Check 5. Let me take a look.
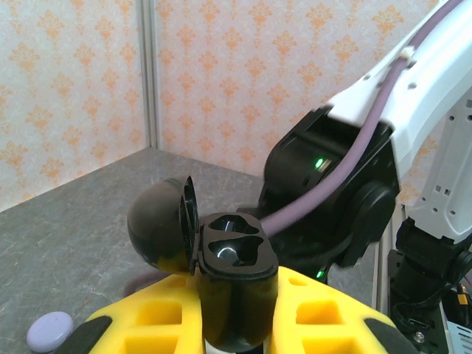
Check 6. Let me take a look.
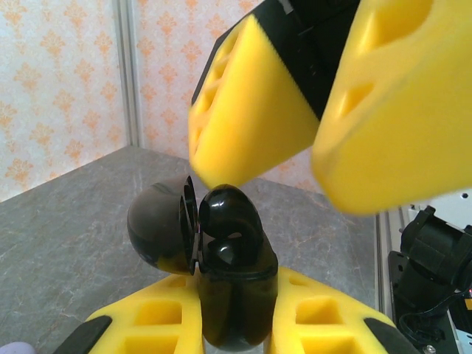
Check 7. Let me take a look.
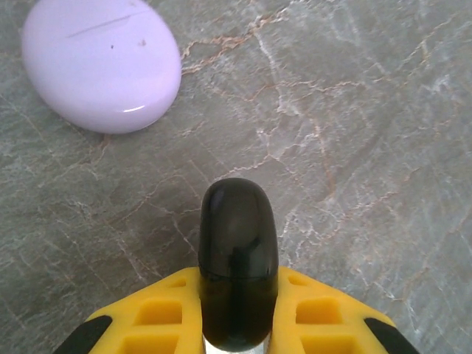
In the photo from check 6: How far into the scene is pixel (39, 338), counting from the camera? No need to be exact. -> 342 mm
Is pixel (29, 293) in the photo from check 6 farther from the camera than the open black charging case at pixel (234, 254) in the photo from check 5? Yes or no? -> Yes
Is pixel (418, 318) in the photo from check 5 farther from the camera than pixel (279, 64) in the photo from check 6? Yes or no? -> Yes
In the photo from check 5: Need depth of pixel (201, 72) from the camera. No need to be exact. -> 825 mm
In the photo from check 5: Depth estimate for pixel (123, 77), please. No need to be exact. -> 824 mm
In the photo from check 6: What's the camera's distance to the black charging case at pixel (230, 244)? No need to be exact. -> 68 mm
